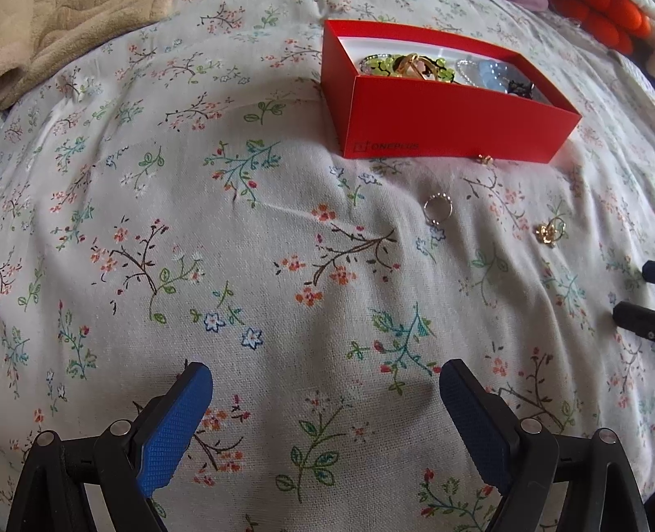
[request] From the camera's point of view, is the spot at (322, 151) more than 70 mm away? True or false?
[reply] true
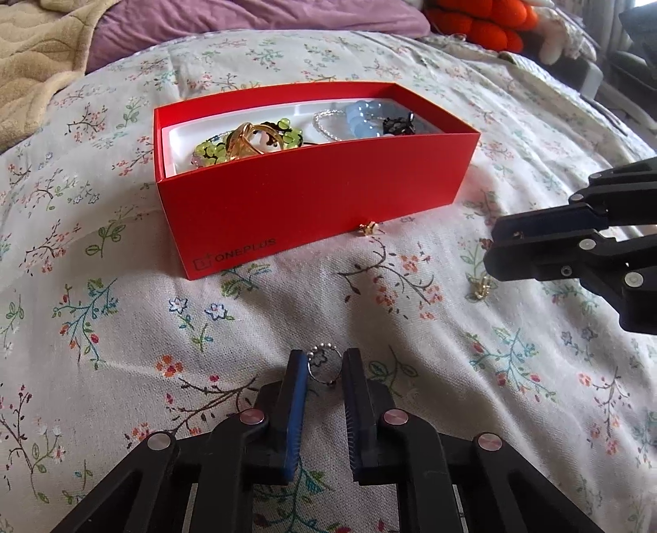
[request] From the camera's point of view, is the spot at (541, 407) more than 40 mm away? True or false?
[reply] true
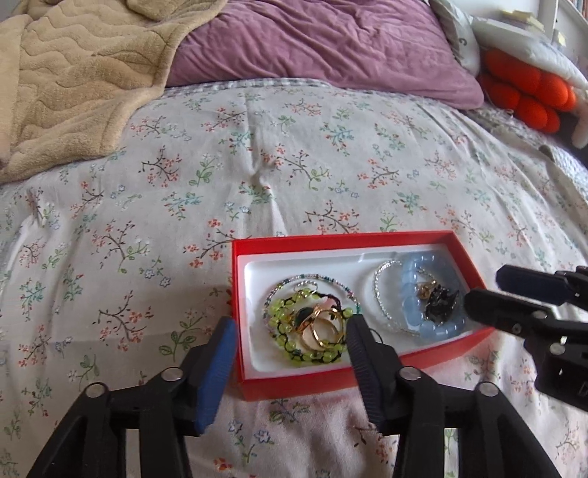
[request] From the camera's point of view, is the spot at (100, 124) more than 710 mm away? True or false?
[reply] false
